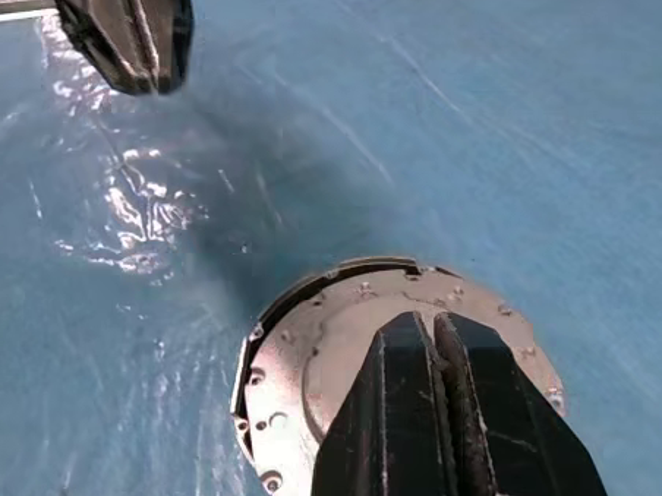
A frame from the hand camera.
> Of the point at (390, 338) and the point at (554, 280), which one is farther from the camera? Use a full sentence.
Of the pair the point at (554, 280) and the point at (390, 338), the one farther out is the point at (554, 280).
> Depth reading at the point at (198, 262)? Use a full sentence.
The range from the camera to the point at (198, 262) is 26.9 cm.
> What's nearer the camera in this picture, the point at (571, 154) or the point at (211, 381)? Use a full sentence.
Checking the point at (571, 154) against the point at (211, 381), the one with less depth is the point at (211, 381).
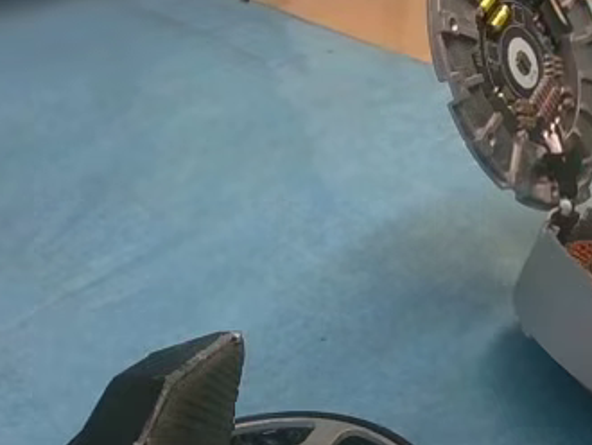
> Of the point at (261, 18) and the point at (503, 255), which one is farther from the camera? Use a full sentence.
Of the pair the point at (503, 255) and the point at (261, 18), the one farther out is the point at (261, 18).
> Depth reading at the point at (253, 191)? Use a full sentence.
The range from the camera to the point at (253, 191) is 29.5 cm.
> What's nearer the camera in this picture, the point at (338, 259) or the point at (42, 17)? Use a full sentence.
Checking the point at (338, 259) against the point at (42, 17), the one with less depth is the point at (338, 259).
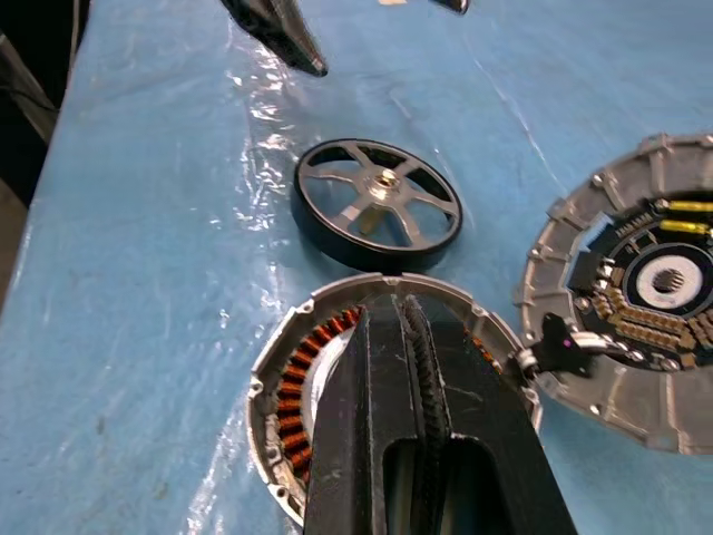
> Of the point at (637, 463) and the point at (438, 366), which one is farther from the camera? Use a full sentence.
Of the pair the point at (438, 366) and the point at (637, 463), the one farther out is the point at (637, 463).
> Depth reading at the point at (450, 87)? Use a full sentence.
The range from the camera to the point at (450, 87) is 31.2 cm.
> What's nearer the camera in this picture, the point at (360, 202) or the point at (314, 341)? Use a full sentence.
Checking the point at (360, 202) against the point at (314, 341), the one with less depth is the point at (314, 341).
